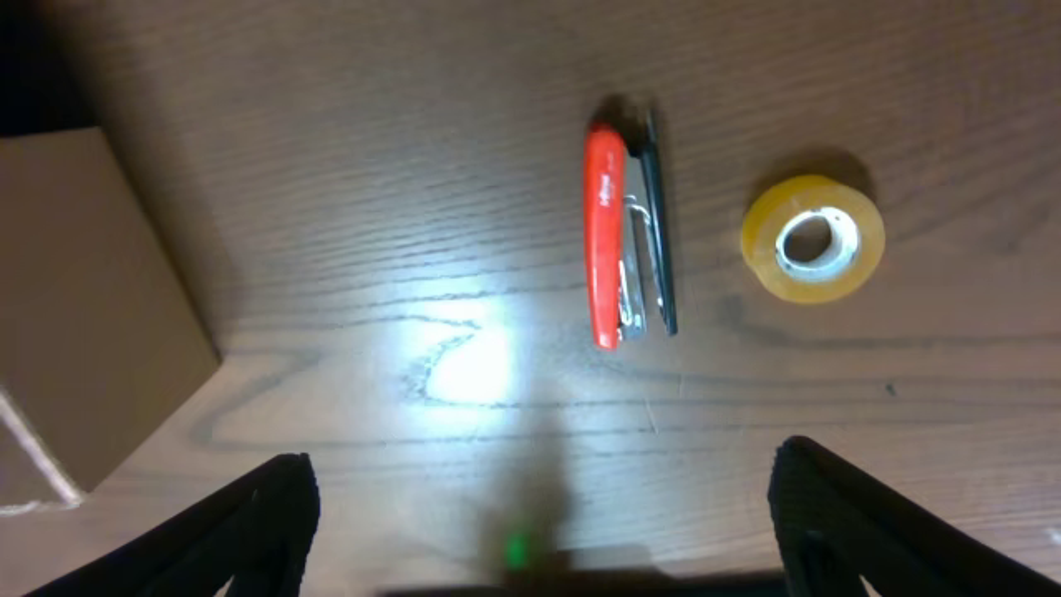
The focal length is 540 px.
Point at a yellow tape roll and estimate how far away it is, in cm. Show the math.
Position in the image: (808, 201)
Edges: (766, 191), (860, 285)
Span in the image = sqrt((860 - 766)^2 + (285 - 191)^2) = 133 px
True span: about 5.9 cm
Depth = focal length * true span / span in the image = 540 * 5.9 / 133 = 24.0 cm
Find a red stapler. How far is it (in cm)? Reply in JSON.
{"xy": [624, 181], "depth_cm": 22.6}
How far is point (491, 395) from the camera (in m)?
0.294
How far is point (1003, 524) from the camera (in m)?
0.310
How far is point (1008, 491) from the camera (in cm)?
30.0
